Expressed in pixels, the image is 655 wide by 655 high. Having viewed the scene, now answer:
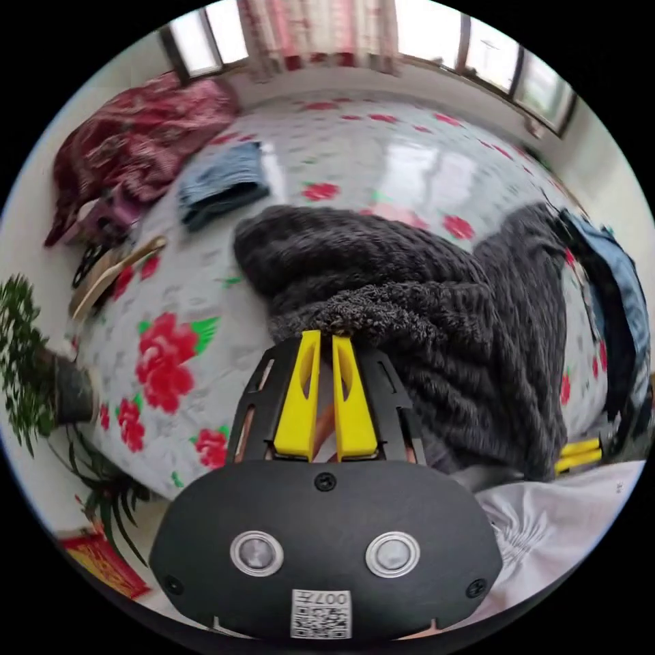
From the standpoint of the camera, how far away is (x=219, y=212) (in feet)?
0.59

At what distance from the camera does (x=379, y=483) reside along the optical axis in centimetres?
4.5

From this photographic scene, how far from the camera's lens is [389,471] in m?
0.05

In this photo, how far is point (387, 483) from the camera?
4.4 cm

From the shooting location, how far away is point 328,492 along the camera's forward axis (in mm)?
43

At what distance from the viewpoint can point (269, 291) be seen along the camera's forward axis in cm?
14.7

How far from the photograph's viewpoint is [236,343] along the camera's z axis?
152mm

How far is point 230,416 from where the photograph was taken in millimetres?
138

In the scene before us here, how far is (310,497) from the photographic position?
42 millimetres
